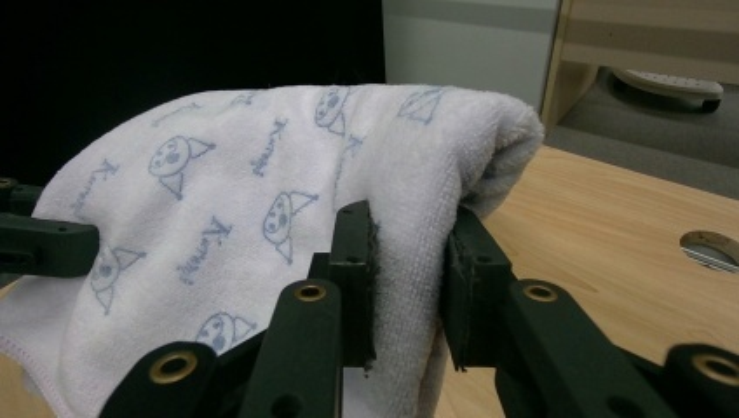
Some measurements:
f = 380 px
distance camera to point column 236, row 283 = 124 millimetres
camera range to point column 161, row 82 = 939 millimetres
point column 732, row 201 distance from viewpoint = 374 millimetres
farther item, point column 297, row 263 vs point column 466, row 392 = point column 466, row 392
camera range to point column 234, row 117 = 164 millimetres
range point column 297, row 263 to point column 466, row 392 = 217 millimetres
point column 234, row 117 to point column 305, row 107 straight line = 32 millimetres
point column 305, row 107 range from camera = 160 millimetres
